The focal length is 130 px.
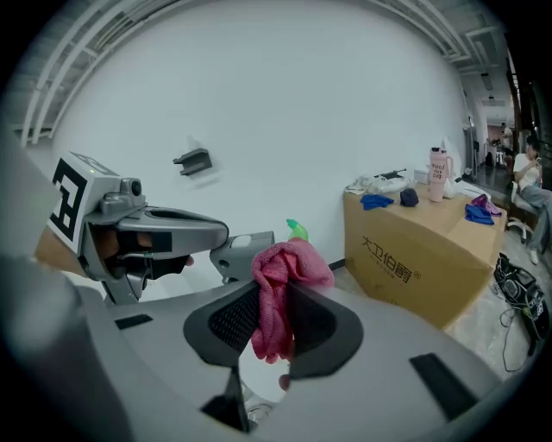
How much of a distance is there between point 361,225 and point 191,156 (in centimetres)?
94.6

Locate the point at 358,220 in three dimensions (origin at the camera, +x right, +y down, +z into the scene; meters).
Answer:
(0.469, 0.010, 0.674)

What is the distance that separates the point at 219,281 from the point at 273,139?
99.2 centimetres

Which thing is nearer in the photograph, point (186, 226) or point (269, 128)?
point (186, 226)

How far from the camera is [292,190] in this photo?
0.720m

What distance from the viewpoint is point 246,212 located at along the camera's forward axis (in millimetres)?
729

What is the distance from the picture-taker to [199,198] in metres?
0.659

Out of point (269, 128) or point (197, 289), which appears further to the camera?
point (197, 289)

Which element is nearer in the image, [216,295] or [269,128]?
[216,295]

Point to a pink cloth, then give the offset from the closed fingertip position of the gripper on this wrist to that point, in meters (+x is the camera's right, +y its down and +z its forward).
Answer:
(279, 267), offset (0.010, -0.015, -0.008)

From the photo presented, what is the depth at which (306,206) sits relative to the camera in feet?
2.518

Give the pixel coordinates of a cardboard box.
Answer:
[423, 255]

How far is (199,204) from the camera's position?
671mm

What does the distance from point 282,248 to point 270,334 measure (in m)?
0.084

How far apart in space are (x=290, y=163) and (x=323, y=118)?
12.81 inches

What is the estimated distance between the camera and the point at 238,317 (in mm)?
75

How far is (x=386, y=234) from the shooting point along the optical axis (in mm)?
472

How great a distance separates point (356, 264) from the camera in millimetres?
795

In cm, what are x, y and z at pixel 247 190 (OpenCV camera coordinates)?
(-15.8, -15.4, 68.5)
